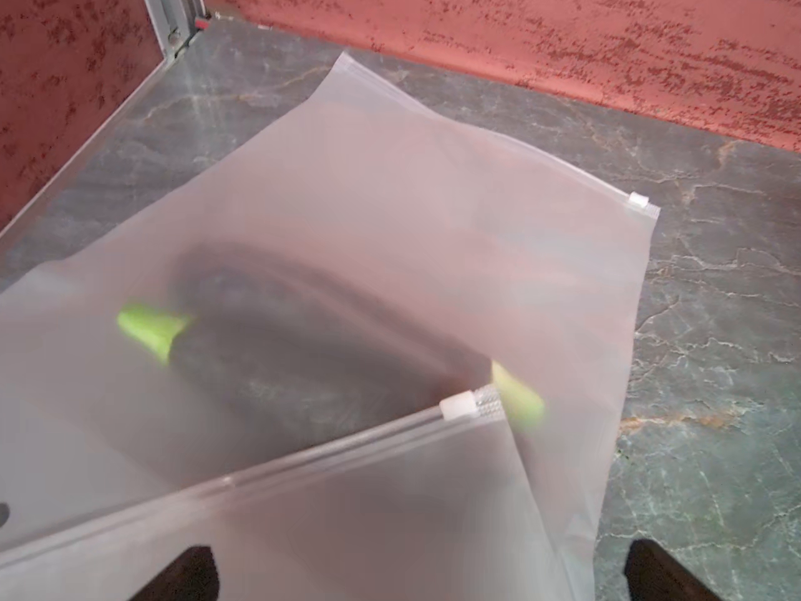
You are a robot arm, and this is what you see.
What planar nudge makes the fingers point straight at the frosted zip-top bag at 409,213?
0.6 cm left, then 3.0 cm up

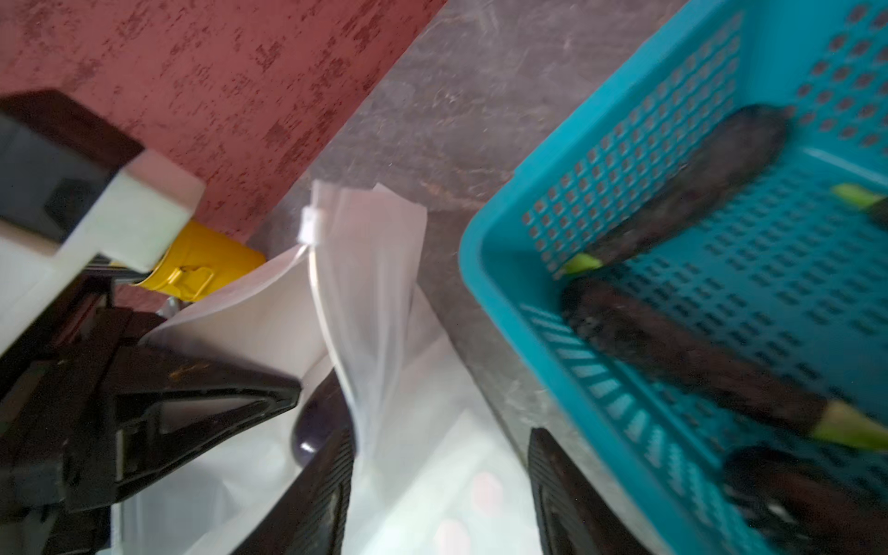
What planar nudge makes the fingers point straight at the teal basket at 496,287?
3.0 cm right, then 0.5 cm up

